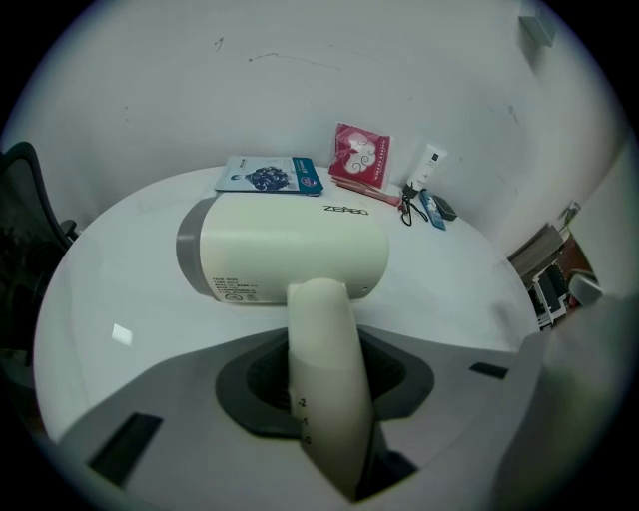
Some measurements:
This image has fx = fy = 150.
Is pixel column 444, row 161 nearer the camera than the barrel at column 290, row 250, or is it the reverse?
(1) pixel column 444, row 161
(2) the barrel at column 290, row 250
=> (2)
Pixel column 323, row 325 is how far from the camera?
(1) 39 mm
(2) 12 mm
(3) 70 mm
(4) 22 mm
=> (3)
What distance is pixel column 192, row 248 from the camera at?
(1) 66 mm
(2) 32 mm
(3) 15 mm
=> (1)
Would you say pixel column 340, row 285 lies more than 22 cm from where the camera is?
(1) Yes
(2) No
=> (2)
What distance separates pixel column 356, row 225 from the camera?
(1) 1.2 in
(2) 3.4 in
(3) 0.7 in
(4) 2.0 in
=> (2)
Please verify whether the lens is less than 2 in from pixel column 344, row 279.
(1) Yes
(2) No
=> (2)
